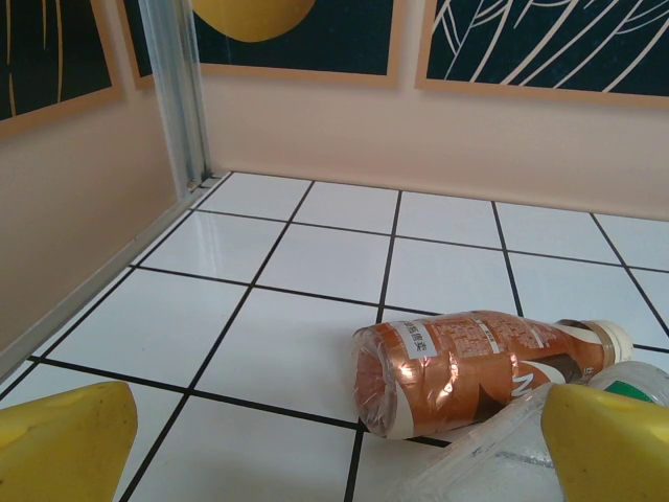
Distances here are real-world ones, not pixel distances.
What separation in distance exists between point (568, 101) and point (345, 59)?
0.233 metres

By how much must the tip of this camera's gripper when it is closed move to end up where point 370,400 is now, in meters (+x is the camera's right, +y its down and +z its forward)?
(0.017, 0.036, 0.105)

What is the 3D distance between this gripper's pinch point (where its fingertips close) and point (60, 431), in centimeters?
5.4

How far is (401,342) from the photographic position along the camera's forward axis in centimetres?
18.4

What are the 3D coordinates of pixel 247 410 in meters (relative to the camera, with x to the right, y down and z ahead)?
(-0.047, 0.086, 0.226)

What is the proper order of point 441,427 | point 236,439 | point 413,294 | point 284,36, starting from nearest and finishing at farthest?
point 441,427 < point 236,439 < point 413,294 < point 284,36

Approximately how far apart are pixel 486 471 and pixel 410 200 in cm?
30.5

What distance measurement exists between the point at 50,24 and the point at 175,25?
0.467 ft

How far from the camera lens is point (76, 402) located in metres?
0.080

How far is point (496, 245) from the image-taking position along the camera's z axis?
374 millimetres

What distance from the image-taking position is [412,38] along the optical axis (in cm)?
41.7

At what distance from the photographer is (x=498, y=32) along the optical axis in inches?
15.71

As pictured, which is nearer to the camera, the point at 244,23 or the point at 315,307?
the point at 315,307

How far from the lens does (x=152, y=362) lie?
0.252 m

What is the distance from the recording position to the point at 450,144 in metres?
0.463

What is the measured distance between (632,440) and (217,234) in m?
0.350

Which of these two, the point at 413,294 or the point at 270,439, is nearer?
the point at 270,439

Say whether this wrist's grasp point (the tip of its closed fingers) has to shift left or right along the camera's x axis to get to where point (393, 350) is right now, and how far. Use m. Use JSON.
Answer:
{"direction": "right", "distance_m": 0.025}

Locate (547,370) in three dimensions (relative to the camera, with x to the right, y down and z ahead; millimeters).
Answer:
(105, 58, 201)

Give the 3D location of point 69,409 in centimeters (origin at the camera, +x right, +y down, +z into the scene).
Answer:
(-5.0, 2.9, 7.7)

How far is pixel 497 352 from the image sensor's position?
192 millimetres

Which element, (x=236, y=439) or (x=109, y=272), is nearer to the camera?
(x=236, y=439)

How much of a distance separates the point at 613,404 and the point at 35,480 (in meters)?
0.102

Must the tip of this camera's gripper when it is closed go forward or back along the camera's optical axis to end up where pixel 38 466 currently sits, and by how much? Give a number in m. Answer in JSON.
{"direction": "back", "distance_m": 0.028}

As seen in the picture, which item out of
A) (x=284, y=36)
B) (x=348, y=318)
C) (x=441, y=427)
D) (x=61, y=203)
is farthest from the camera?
(x=284, y=36)

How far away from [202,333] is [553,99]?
0.403 meters

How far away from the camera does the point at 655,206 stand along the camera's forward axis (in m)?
0.451
